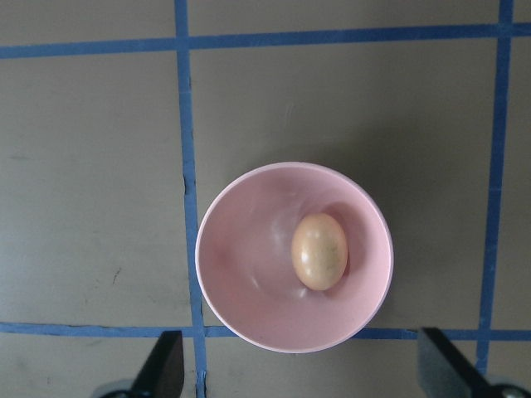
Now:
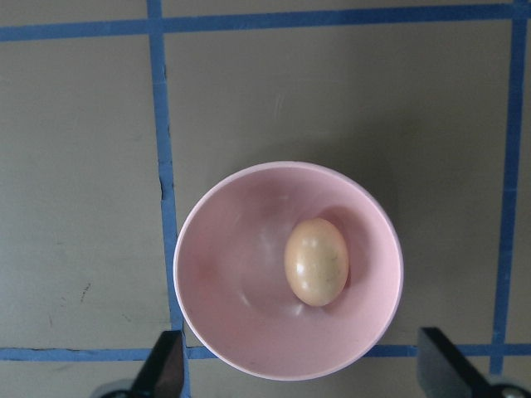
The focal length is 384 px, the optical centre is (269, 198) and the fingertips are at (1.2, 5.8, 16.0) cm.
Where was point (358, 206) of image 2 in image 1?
[355, 202]
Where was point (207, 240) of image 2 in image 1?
[224, 230]
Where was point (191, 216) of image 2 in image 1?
[210, 209]
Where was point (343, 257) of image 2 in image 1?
[343, 247]
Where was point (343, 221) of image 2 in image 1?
[343, 216]
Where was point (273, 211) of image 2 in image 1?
[282, 205]
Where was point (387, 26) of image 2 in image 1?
[385, 44]
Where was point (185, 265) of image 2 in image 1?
[205, 252]
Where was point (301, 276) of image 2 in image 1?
[305, 263]
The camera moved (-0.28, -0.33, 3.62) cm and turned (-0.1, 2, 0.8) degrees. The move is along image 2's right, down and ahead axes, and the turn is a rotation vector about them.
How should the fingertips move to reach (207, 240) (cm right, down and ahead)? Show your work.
Same point in image 1: (224, 230)
Lens distortion: small
Without the rotation = (224, 230) rotated by (0.1, -2, -0.8) degrees = (211, 230)
Parallax in y = 230 − 240 = -10 px
Pixels from centre = 230 − 198 = 32 px
Depth = (focal length × move down − pixels from centre × move ahead) ÷ parallax = (384 × (-0.33) − 32 × 3.62) ÷ (-10) = (-126.72 − 115.84) ÷ (-10) = -242.56 ÷ (-10) = 24.3 cm
Right of the camera = (x − centre x) × depth ÷ focal length = (207 − 269) × 24.3 ÷ 384 = -3.9 cm
Down from the camera = (y − centre y) × depth ÷ focal length = (240 − 198) × 24.3 ÷ 384 = 2.7 cm
Offset = (right, down, depth) − fingertips = (-3.9, 2.7, 24.3) − (1.2, 5.8, 16.0) = (-5.1, -3.1, 8.3) cm
Would the fingertips close on that exact spot? no
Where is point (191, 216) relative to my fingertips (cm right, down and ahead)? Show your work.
Same point in image 1: (210, 209)
Lens distortion: small
Without the rotation = (210, 209) rotated by (0.1, -2, -0.8) degrees = (196, 209)
Parallax in y = 209 − 216 = -7 px, too small to triangulate
Depth by eye ≈ 22.2 cm
Right of the camera = (x − centre x) × depth ÷ focal length = (191 − 269) × 22.2 ÷ 384 = -4.5 cm
Down from the camera = (y − centre y) × depth ÷ focal length = (216 − 198) × 22.2 ÷ 384 = 1.0 cm
Offset = (right, down, depth) − fingertips = (-4.5, 1.0, 22.2) − (1.2, 5.8, 16.0) = (-5.7, -4.8, 6.2) cm
Would the fingertips close on that exact spot? no
